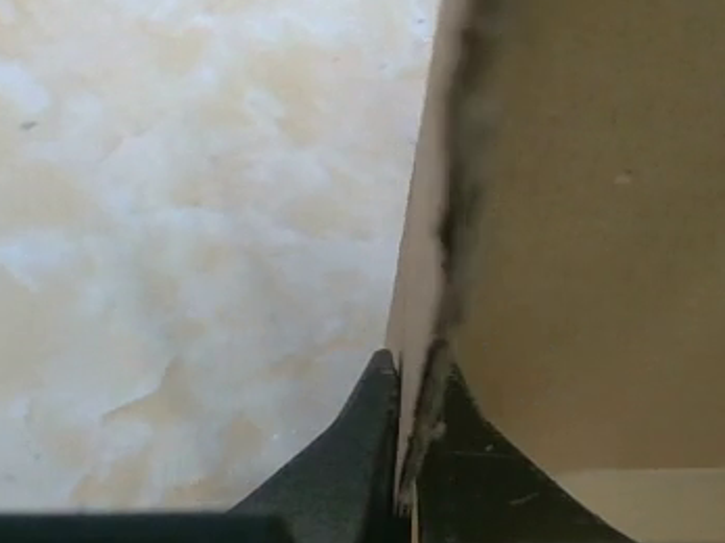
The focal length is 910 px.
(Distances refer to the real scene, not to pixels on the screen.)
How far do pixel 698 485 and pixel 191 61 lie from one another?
212 millimetres

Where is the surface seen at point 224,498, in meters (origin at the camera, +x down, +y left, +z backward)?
(0.063, 0.038, -0.255)

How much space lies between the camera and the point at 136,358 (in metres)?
0.262

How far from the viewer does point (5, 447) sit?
0.241m

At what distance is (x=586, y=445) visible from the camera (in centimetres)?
24.8

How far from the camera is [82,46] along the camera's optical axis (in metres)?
0.295

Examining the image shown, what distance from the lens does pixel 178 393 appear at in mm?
262

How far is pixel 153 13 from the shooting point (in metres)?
0.310

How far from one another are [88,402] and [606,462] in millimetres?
146

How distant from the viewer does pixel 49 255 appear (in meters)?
0.265

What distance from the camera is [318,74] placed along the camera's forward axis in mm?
324

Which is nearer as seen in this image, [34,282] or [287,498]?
[287,498]

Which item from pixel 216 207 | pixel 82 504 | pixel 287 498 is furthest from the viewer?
pixel 216 207

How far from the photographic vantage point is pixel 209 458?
25.8cm

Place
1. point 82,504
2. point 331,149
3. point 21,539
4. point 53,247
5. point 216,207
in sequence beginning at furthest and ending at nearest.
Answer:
1. point 331,149
2. point 216,207
3. point 53,247
4. point 82,504
5. point 21,539

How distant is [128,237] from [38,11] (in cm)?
8.3

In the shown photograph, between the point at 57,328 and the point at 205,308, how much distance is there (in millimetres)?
42

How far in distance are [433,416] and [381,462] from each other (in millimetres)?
17

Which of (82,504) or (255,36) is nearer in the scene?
(82,504)

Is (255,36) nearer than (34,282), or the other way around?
(34,282)

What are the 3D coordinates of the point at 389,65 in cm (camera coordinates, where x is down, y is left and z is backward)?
(-7.7, -1.1, -33.7)

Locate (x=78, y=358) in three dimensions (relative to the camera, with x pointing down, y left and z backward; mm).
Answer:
(24, 78, -256)
